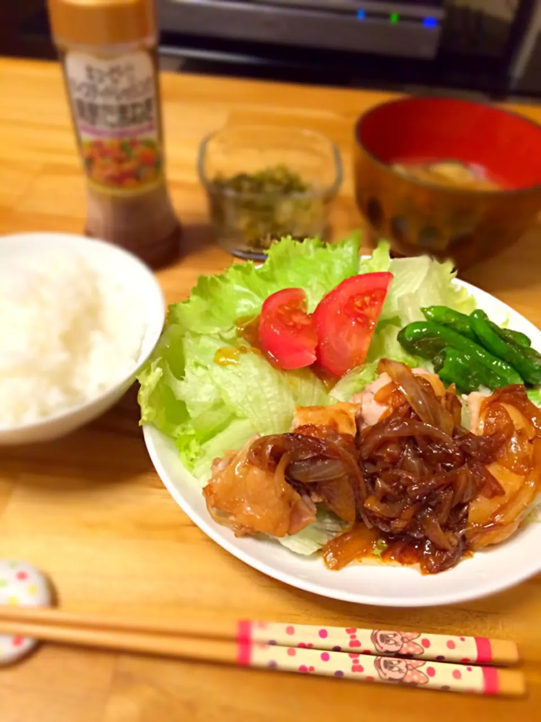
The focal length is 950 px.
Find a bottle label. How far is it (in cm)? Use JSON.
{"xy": [116, 120], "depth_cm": 52.9}
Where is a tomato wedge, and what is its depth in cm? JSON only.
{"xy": [349, 320], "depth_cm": 47.8}
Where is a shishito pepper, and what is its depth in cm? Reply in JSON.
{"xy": [448, 338], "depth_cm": 49.0}
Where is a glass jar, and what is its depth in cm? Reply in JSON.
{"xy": [268, 185], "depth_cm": 61.5}
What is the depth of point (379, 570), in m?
0.41
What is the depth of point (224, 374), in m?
0.47
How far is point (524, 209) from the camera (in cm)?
52.5
